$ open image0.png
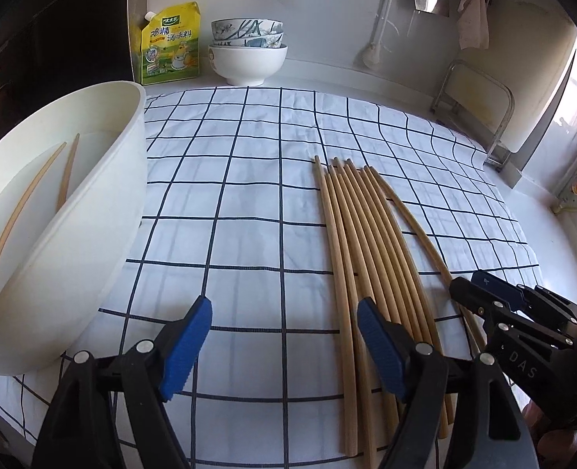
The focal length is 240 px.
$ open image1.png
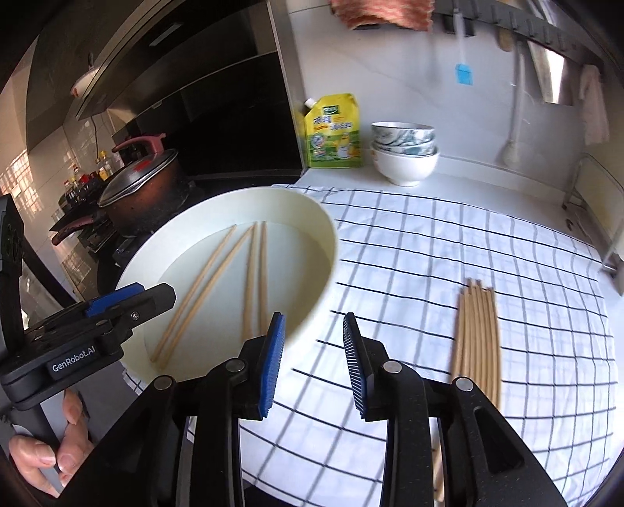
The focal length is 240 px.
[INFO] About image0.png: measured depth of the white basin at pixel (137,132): 107mm.
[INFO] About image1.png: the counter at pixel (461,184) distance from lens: 415mm.
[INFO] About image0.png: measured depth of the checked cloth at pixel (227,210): 171mm.
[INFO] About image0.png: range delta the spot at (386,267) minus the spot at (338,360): 39mm.
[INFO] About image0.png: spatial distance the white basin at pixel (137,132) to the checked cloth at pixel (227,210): 86mm.
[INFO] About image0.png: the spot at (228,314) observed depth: 125mm.
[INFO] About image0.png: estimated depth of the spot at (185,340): 79mm.
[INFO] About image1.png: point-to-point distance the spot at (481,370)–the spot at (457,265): 145mm.
